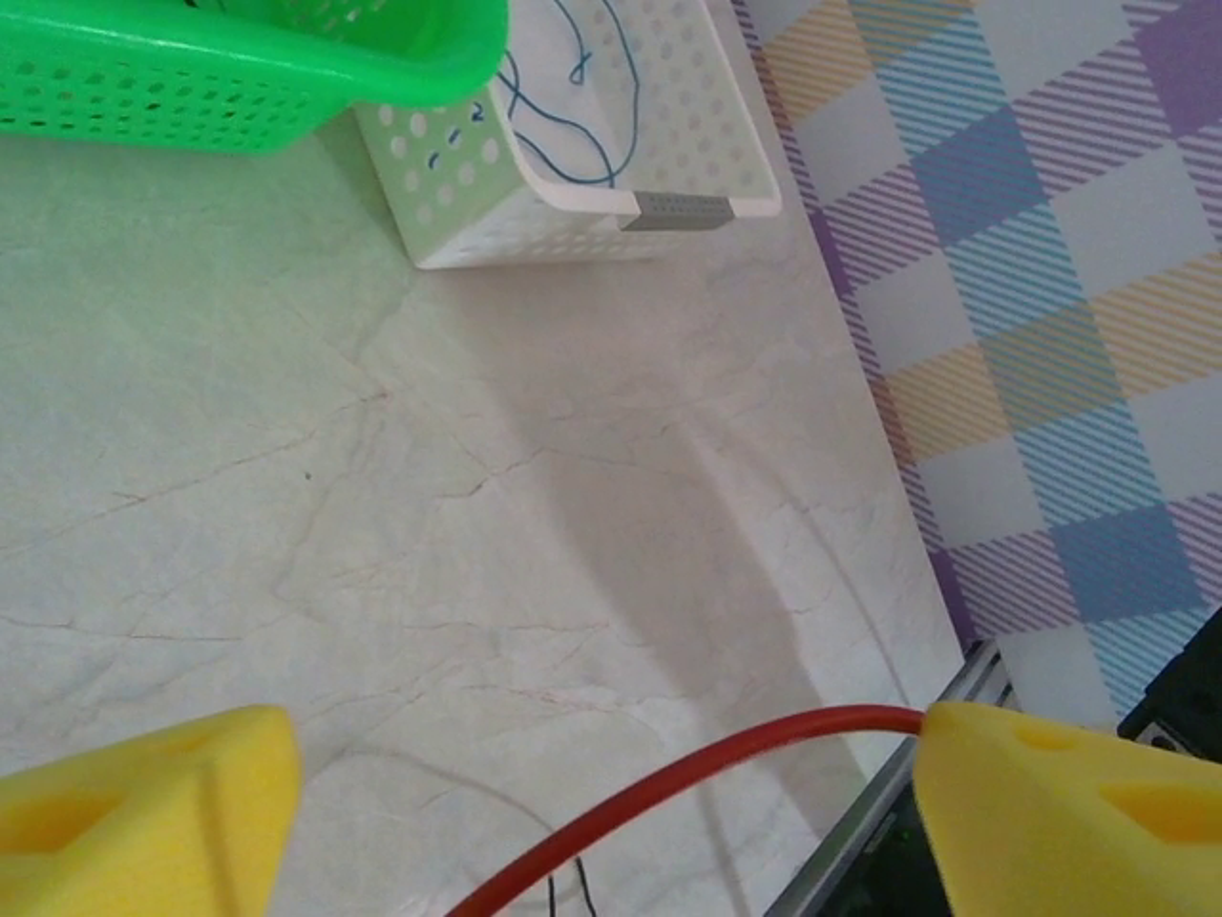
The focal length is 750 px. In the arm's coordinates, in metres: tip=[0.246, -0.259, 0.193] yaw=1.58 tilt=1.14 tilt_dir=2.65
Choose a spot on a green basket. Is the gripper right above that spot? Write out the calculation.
Green basket: pixel (176, 100)
Spot straight below the gripper: (145, 797)
Gap right in the picture ~ -0.052 m, after correcting for the viewing angle (in raw pixels, the point is right of the landing spot)
Gap up in the picture ~ 0.176 m
Picture right, in the arm's axes = (cos(yaw), sin(yaw)) = (cos(1.58), sin(1.58)) = (-0.009, 1.000)
Picture up, in the arm's axes = (-sin(yaw), cos(yaw)) = (-1.000, -0.009)
Move = gap right * picture right + gap up * picture up = -0.052 * (-0.009, 1.000) + 0.176 * (-1.000, -0.009) = (-0.176, -0.054) m
Goal = tip + move = (0.246, -0.259) + (-0.176, -0.054) = (0.070, -0.313) m
Distance to move = sqrt((-0.176)**2 + (-0.054)**2) = 0.184 m
Lined up (within 0.02 m)? 0.184 >= 0.02, so no
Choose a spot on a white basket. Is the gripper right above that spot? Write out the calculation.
White basket: pixel (472, 199)
Spot straight below the gripper: (145, 797)
Gap right in the picture ~ 0.045 m
Gap up in the picture ~ 0.206 m
Picture right, in the arm's axes = (cos(yaw), sin(yaw)) = (cos(1.58), sin(1.58)) = (-0.009, 1.000)
Picture up, in the arm's axes = (-sin(yaw), cos(yaw)) = (-1.000, -0.009)
Move = gap right * picture right + gap up * picture up = 0.045 * (-0.009, 1.000) + 0.206 * (-1.000, -0.009) = (-0.206, 0.043) m
Goal = tip + move = (0.246, -0.259) + (-0.206, 0.043) = (0.040, -0.216) m
Distance to move = sqrt((-0.206)**2 + 0.043**2) = 0.210 m
Lined up (within 0.02 m)? 0.210 >= 0.02, so no
